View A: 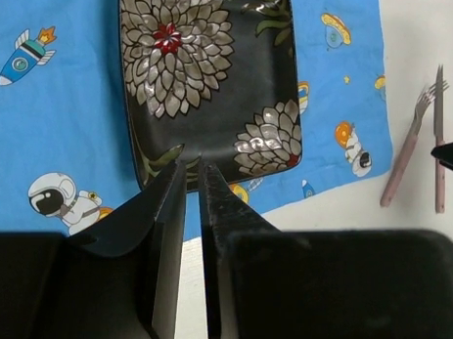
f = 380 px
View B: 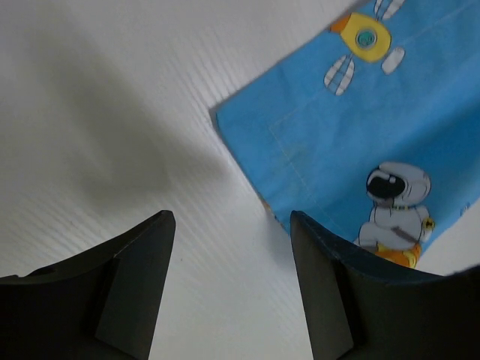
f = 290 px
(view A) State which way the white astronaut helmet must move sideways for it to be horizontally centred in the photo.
right

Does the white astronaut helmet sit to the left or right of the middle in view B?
right

